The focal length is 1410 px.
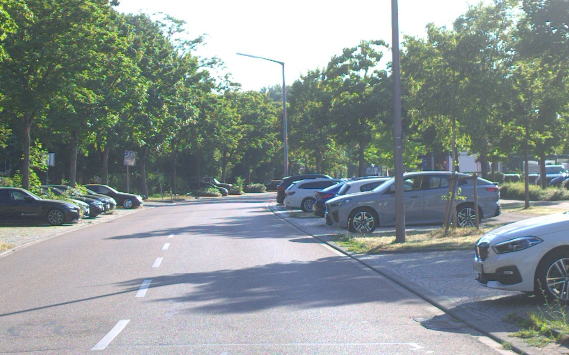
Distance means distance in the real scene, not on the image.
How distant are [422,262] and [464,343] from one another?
12.0m

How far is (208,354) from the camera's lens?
12813 millimetres

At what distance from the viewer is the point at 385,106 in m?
51.3

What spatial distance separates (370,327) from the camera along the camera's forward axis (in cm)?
1527

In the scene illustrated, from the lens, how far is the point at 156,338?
560 inches

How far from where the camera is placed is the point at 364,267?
25051 mm

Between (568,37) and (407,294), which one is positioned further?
(568,37)

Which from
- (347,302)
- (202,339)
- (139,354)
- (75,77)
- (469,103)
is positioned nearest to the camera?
(139,354)

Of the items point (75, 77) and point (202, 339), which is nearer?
point (202, 339)

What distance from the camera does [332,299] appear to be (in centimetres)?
1876

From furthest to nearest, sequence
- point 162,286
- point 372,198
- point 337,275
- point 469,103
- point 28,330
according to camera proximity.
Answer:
point 372,198
point 469,103
point 337,275
point 162,286
point 28,330

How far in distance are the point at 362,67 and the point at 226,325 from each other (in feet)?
124

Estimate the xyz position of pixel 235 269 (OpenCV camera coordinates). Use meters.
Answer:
(-0.86, 1.60, 24.68)

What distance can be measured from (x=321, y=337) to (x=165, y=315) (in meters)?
3.22

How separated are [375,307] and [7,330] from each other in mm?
4562

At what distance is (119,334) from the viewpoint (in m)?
14.8

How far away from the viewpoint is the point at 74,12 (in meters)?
56.7

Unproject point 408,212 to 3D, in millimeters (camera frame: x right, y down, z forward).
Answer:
(3175, 906, 36192)

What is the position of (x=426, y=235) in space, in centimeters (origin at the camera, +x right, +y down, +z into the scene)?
(336, 136, 3333)

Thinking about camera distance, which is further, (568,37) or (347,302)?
(568,37)

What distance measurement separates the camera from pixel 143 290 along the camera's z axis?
20340 mm

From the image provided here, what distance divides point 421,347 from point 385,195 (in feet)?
75.3

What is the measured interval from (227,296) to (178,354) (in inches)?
256
